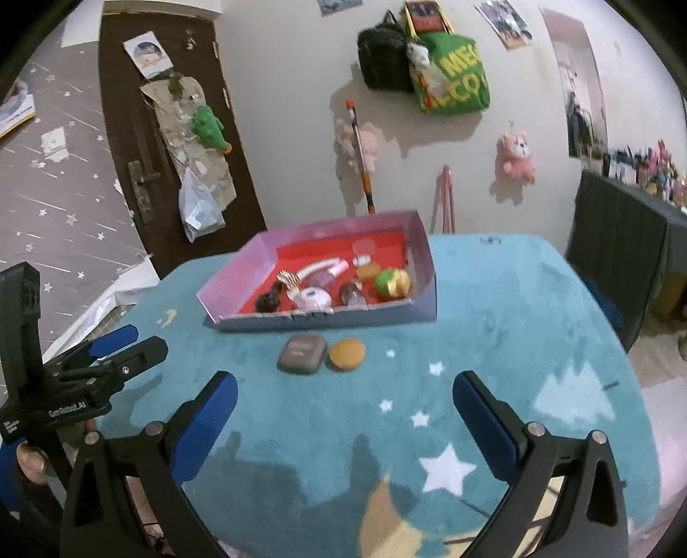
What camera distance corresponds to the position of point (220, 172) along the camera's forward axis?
1079mm

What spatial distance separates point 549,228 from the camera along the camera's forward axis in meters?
1.06

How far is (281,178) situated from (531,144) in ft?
4.36

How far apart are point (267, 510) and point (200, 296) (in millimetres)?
291

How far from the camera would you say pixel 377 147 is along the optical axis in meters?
1.07

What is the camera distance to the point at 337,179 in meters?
1.26

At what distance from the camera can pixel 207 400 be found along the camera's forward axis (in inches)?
3.25

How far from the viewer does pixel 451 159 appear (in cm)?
104.4

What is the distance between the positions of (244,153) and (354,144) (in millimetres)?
671

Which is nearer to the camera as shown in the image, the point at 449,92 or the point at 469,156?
the point at 449,92

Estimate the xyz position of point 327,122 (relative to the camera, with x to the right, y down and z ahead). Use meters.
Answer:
(-0.081, -0.863, 1.085)

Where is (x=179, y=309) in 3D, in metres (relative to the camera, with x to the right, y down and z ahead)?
(-0.340, 0.023, 0.468)

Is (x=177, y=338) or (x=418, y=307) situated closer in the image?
(x=418, y=307)

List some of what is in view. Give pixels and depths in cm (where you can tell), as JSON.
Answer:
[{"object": "grey case", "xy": [302, 354], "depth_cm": 27.7}, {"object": "box", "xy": [423, 247]}, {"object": "tabletop", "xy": [494, 309], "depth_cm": 28.8}]

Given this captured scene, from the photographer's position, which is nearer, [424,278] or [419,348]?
[419,348]

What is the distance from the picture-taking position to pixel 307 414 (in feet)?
0.76

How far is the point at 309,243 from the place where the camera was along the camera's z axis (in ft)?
1.64

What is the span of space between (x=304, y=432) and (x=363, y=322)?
0.472 ft
